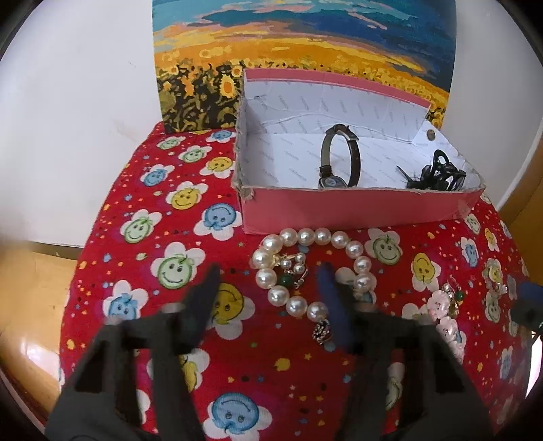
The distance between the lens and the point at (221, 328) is 11.2 centimeters.
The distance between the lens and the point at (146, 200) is 17.9 centimeters.
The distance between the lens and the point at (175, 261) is 13.9 centimeters.
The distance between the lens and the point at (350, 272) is 13.8 centimeters.
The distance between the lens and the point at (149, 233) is 15.4 centimeters.
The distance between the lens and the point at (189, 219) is 16.5 centimeters.
